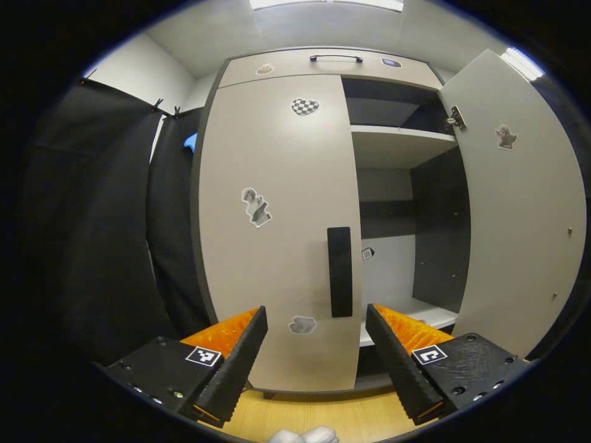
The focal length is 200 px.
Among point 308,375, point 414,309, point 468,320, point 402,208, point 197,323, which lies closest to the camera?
point 468,320

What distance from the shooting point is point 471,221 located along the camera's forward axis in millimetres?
248

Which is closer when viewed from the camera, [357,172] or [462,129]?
[462,129]

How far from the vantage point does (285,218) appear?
0.28 metres

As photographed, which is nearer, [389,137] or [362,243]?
[389,137]

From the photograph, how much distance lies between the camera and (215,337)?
92 millimetres

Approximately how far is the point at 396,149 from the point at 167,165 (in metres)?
0.90

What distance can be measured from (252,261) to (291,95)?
12.70 inches

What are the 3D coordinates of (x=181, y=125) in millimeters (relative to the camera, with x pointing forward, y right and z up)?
(759, -592, 544)

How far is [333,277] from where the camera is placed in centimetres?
25.7

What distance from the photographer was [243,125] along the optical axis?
283mm

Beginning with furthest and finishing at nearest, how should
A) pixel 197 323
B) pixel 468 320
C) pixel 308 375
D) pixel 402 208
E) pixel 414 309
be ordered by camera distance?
1. pixel 197 323
2. pixel 402 208
3. pixel 414 309
4. pixel 308 375
5. pixel 468 320

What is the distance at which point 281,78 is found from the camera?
28.4 cm

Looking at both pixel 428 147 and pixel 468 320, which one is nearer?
pixel 468 320

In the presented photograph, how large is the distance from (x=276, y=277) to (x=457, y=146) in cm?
43.7

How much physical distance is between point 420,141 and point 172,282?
101.5 cm

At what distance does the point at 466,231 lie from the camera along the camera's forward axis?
26.6cm

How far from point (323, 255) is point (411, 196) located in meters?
0.41

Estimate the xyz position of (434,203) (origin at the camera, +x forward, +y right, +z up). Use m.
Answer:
(0.390, 0.335, 0.051)

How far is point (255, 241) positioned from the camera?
28.0 cm

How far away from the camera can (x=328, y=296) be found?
277mm

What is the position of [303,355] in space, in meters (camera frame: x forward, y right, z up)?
(0.279, 0.005, -0.275)

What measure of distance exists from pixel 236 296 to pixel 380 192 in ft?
1.56
